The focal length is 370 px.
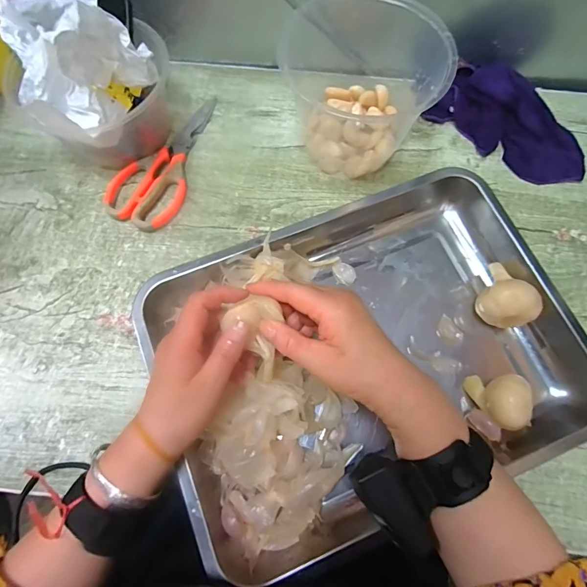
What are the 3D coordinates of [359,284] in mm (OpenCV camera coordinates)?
(73, -10, 418)

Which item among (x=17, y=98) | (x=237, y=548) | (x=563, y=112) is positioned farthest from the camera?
(x=563, y=112)

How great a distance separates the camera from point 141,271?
42.2 cm

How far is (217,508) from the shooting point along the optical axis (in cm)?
32.9

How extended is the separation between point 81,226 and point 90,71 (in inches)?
7.29

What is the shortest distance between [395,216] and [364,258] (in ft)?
0.203

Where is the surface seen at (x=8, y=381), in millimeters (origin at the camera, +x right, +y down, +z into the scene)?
(-290, 89, 380)

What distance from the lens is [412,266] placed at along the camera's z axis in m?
0.425

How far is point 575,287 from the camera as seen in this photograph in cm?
42.3

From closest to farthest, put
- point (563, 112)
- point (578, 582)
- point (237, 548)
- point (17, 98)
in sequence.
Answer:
point (578, 582)
point (237, 548)
point (17, 98)
point (563, 112)

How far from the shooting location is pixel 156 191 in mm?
445

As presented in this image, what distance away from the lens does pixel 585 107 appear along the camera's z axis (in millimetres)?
504

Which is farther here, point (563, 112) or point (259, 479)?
point (563, 112)

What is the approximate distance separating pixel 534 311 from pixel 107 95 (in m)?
0.495

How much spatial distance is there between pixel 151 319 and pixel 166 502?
0.161 metres

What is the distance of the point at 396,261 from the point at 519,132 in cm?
22.7

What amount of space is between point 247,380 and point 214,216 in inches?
8.15

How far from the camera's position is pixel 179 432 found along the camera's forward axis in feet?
0.906

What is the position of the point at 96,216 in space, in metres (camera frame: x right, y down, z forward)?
(-0.234, -0.091, 0.444)

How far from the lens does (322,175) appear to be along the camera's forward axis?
0.464 meters

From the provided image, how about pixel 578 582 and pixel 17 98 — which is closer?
pixel 578 582

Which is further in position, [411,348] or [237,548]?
[411,348]

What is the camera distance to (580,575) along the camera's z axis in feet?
0.815
